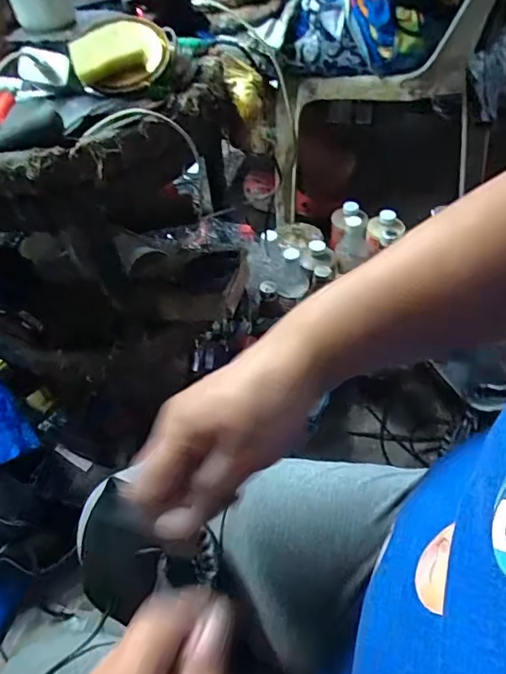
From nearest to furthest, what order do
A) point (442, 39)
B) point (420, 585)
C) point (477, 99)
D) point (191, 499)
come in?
point (420, 585) < point (191, 499) < point (442, 39) < point (477, 99)

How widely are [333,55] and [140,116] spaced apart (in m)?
0.52

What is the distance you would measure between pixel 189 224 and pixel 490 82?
0.63 meters

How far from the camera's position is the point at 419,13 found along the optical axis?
0.80 metres

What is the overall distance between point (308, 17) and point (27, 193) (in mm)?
597

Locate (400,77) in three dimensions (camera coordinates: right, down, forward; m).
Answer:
(0.250, -0.440, 0.878)

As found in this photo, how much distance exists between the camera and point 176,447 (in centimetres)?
26.1

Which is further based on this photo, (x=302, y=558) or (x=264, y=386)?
(x=302, y=558)

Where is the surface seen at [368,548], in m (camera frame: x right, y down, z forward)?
(0.075, 0.137, 0.335)

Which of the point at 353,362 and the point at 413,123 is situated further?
the point at 413,123

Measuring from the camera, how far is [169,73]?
0.53 m

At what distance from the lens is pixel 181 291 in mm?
661

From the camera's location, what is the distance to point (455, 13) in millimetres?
835

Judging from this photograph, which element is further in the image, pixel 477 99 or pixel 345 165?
pixel 345 165

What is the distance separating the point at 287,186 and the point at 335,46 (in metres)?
0.32

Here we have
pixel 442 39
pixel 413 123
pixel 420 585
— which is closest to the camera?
pixel 420 585

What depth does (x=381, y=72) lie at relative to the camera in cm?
87.6

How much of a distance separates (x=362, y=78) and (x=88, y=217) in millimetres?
614

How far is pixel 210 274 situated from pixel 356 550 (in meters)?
0.41

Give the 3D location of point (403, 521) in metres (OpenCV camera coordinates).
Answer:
(0.075, 0.093, 0.261)

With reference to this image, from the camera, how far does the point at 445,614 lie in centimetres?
19.4

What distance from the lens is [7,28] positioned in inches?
22.99

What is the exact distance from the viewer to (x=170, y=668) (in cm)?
19.8
